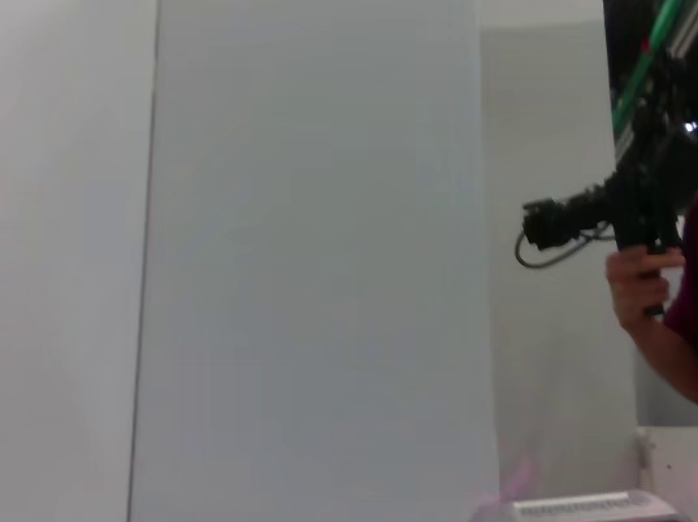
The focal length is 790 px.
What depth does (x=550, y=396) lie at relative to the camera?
1.786 meters

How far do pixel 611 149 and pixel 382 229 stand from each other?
1.152 metres

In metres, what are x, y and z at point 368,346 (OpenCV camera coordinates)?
(0.020, 0.089, 0.829)

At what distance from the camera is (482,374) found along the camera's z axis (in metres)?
0.832

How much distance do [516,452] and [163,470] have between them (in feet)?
3.678

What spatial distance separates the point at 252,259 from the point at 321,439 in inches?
7.93

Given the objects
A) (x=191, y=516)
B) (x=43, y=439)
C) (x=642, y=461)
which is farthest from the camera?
(x=642, y=461)

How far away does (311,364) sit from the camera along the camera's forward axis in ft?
2.710

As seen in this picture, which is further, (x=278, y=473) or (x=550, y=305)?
(x=550, y=305)

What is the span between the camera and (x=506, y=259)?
71.51 inches

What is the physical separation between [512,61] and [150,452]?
135.7 cm

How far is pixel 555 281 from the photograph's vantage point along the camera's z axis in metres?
1.816

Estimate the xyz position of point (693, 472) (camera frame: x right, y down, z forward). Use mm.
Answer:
(706, 434, 1675)

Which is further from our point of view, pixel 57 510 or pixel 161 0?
pixel 161 0

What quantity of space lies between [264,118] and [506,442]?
1.138 m

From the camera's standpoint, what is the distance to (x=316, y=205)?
33.42 inches

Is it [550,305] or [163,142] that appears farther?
[550,305]

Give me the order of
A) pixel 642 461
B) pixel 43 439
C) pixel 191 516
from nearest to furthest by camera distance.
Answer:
pixel 43 439 → pixel 191 516 → pixel 642 461

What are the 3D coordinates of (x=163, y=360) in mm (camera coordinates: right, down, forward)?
(-194, 104, 825)

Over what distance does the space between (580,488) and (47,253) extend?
143.0 centimetres

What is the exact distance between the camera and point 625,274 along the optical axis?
102.1cm

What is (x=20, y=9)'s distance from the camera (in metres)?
0.642

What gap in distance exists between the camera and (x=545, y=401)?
1.784m
